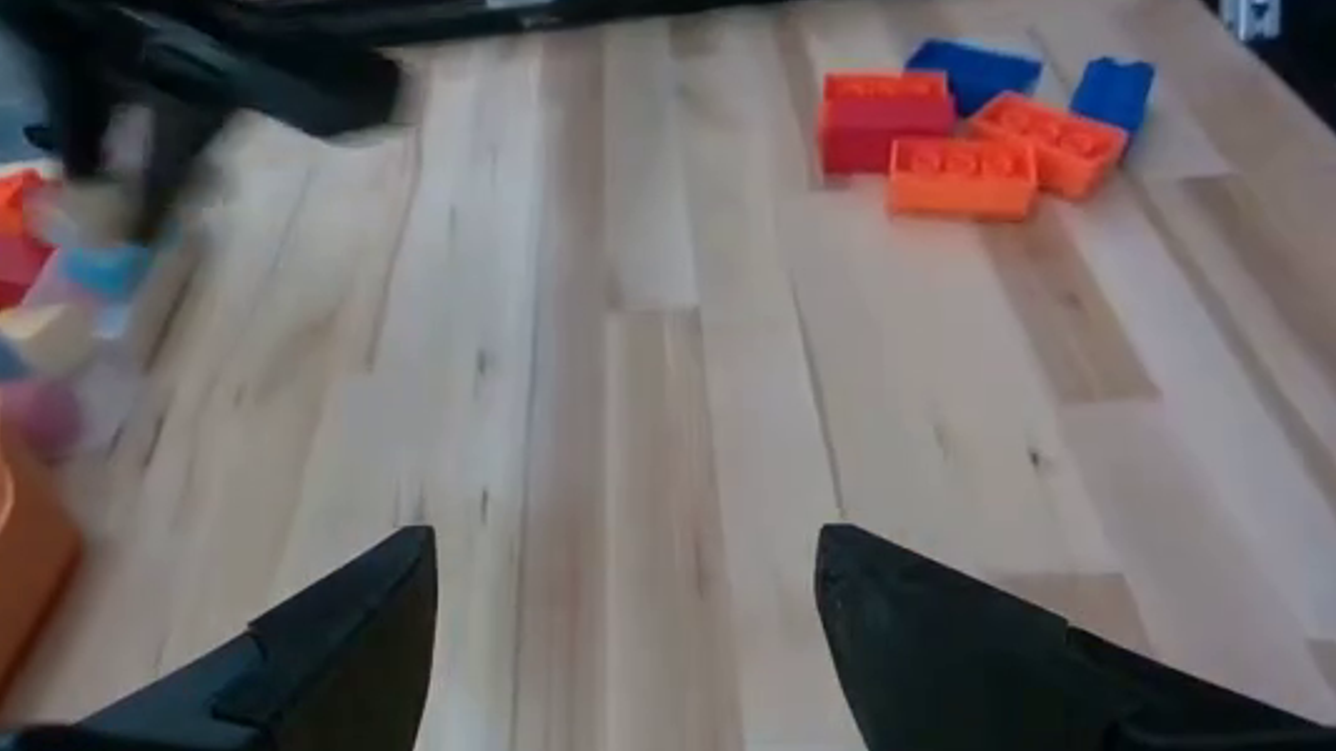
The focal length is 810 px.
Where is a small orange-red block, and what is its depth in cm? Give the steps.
Position in the image: (1079, 146)
Edges: (970, 120), (1112, 169)
Apparent size = √((1112 − 970)² + (169 − 120)²) = 150 px
True size ≈ 6.9 cm
Depth = focal length × true size / apparent size = 810 × 6.9 / 150 = 37.3 cm
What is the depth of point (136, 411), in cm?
39.0
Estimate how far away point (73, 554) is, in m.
0.333
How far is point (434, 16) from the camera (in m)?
0.574
